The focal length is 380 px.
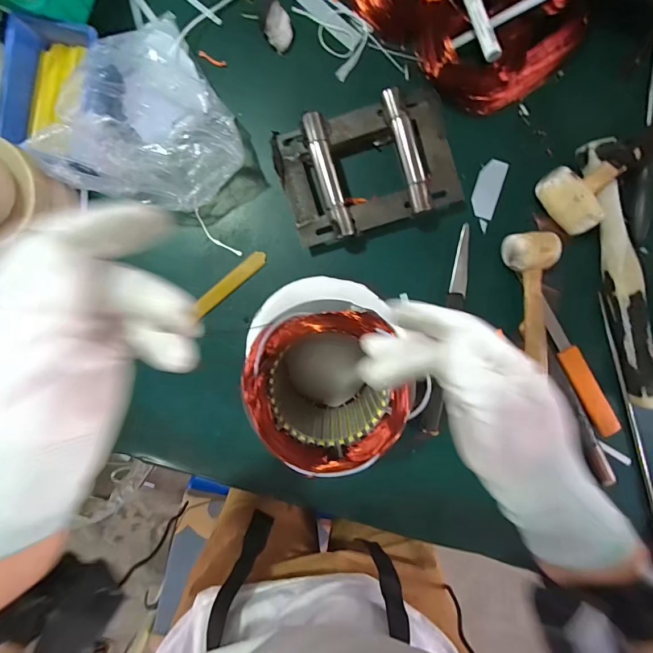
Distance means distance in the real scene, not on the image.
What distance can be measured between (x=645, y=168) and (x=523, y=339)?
0.252 m

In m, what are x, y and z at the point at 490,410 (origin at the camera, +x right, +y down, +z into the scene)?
(0.094, 0.048, 0.219)

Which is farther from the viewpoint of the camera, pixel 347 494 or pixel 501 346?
pixel 347 494

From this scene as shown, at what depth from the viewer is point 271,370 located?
1.136ft

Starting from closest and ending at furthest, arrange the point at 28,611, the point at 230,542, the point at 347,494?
the point at 28,611
the point at 230,542
the point at 347,494

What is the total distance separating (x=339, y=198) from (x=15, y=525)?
0.388 meters

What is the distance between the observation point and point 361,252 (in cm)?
48.6

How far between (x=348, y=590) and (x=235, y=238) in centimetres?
42.0

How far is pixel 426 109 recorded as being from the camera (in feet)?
1.443

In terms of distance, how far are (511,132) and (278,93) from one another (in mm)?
290

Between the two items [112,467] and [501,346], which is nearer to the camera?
[501,346]

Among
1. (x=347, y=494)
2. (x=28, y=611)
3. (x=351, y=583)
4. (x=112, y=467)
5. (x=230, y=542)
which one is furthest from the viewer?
(x=112, y=467)

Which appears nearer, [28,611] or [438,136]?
[28,611]

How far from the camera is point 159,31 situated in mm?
441

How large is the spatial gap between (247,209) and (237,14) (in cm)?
22.9

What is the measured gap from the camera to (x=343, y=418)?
1.545 feet

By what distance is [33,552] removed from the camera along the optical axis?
0.204 meters

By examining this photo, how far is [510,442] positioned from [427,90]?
0.412 m

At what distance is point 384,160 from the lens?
47.8 centimetres

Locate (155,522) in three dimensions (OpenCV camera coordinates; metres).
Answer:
(-0.611, 0.698, 1.359)

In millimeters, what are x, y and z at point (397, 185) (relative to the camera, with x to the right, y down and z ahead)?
(90, -178, 479)

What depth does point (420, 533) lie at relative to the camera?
538 millimetres

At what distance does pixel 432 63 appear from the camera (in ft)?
1.405
